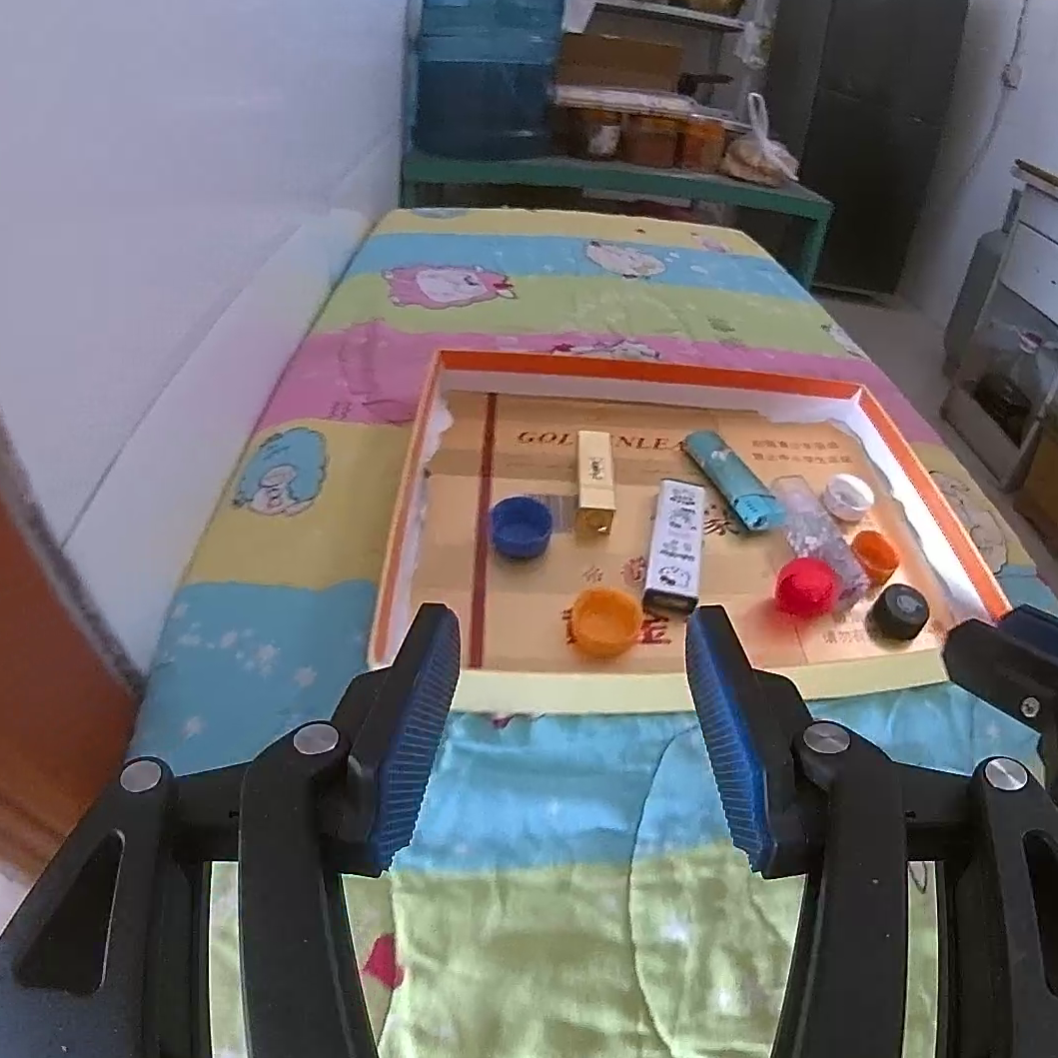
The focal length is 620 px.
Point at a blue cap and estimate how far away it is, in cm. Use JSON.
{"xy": [519, 522], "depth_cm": 30.1}
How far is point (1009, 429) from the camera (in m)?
1.31
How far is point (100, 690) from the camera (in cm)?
17.7
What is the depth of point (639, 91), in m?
1.03
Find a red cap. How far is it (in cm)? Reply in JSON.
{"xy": [807, 588], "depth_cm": 27.2}
